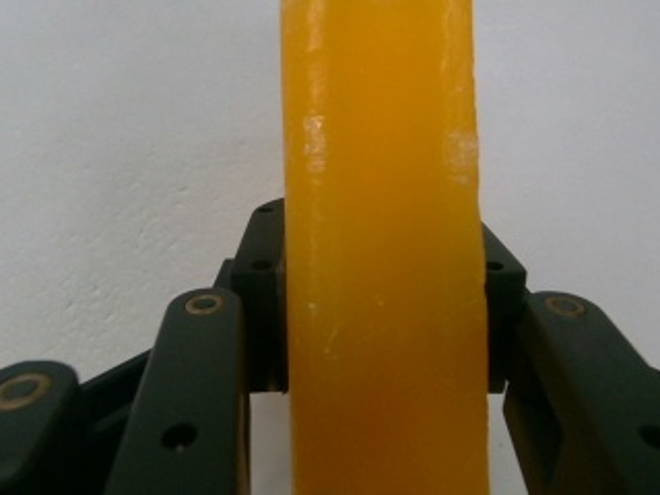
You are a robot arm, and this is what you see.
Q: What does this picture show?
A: It shows a close-up of a long orange object between the black jaws of a gripper, against a pale background.
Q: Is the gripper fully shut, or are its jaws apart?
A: Apart, with an object between them.
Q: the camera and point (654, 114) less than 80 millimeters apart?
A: no
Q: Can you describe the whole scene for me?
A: A smooth, slightly shiny orange bar-like object runs from the top of the picture to the bottom, between the black jaws of a gripper. The gripper's dark linkages, with brass-coloured rings at some of the joints, reach in from both lower sides. Behind everything is a plain, pale grey-white surface with a few small marks on the left.
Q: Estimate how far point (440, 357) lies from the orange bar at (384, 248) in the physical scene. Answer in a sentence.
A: It's about 20 millimeters.
